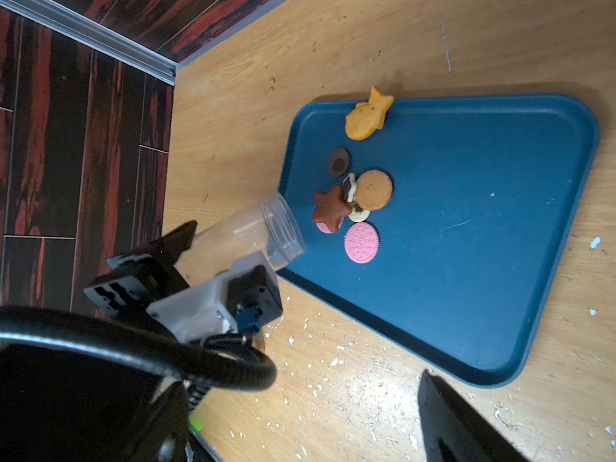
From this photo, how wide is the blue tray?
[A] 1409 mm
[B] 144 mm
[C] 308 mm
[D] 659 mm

[C] 308 mm

